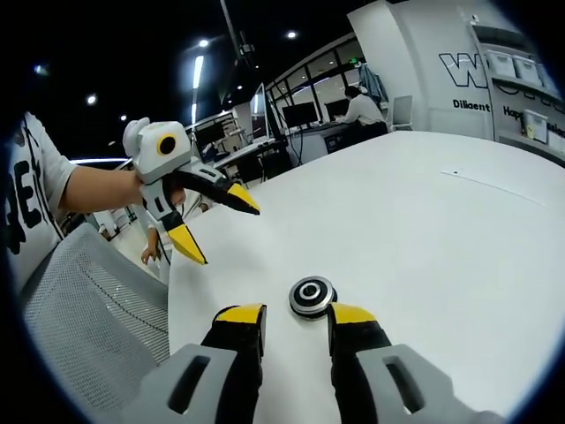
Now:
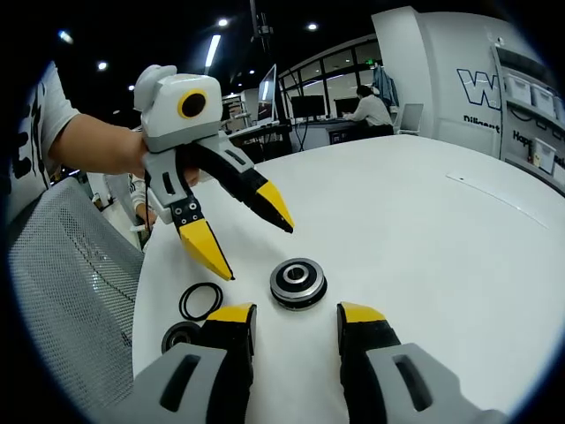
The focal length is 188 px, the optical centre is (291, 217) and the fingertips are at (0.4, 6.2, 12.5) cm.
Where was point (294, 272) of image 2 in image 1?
[308, 289]
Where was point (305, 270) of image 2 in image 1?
[317, 287]
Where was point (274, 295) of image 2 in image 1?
[293, 310]
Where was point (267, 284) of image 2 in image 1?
[287, 301]
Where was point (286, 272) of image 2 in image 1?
[302, 290]
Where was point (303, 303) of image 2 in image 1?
[317, 314]
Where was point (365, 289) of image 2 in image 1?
[368, 295]
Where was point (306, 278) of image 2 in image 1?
[319, 294]
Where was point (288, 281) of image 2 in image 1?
[304, 297]
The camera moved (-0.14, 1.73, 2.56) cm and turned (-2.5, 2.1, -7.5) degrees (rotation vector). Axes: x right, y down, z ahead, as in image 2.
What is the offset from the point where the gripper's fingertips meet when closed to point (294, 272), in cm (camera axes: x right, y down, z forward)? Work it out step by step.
Match in image 1: (308, 289)
Lens distortion: small
Without the rotation = (308, 289) rotated by (2.5, -2.1, 7.5) degrees = (292, 281)
Disparity in y = 281 − 272 = 9 px, too small to triangulate
Depth by eye ≈ 14.0 cm
Right of the camera = (x − centre x) × depth / focal length = (294 − 291) × 14.0 / 188 = 0.2 cm
Down from the camera = (y − centre y) × depth / focal length = (272 − 217) × 14.0 / 188 = 4.1 cm
From the fingertips = (right, down, depth) − fingertips = (0.2, 4.1, 14.0) − (0.4, 6.2, 12.5) = (-0.2, -2.1, 1.5) cm
If I closed now, would that point be between the fingertips? no
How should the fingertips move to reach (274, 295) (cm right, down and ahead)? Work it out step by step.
Match in image 1: (293, 310)
Lens distortion: small
Without the rotation = (293, 310) rotated by (2.5, -2.1, 7.5) degrees = (275, 299)
Disparity in y = 299 − 295 = 4 px, too small to triangulate
Depth by eye ≈ 13.2 cm
Right of the camera ≈ -1.3 cm
Down from the camera ≈ 5.8 cm
From the fingertips = (right, down, depth) − fingertips = (-1.3, 5.8, 13.2) − (0.4, 6.2, 12.5) = (-1.7, -0.4, 0.7) cm
If I closed now, would that point be between the fingertips? maybe
